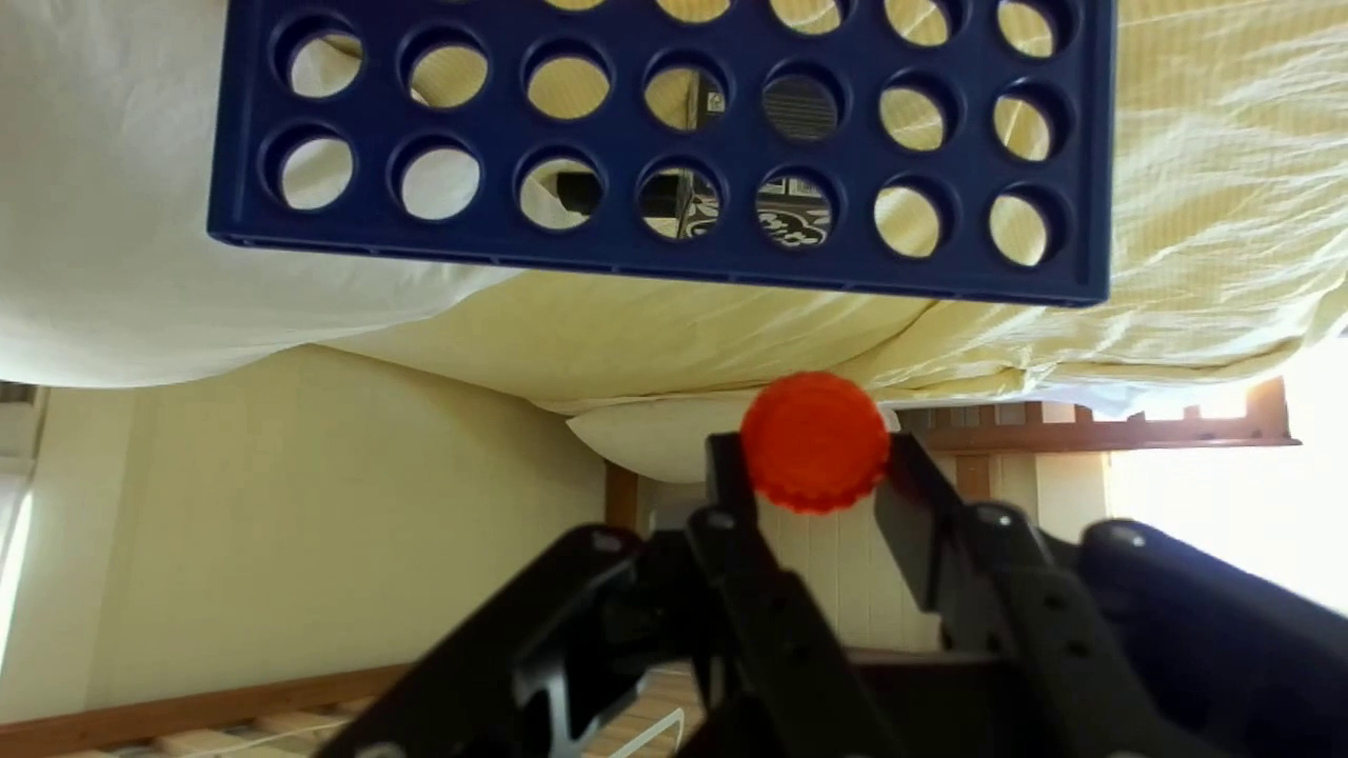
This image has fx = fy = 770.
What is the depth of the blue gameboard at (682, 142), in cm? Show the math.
Physical size ≈ 26.3 cm
Edges: (216, 130), (1112, 154)
Apparent size = √((1112 − 216)² + (154 − 130)²) = 896 px
Depth = focal length × physical size / apparent size = 770 × 26.3 / 896 = 22.6 cm
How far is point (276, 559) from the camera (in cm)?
144.0
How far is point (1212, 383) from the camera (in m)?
1.113
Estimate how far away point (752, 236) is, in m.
0.236
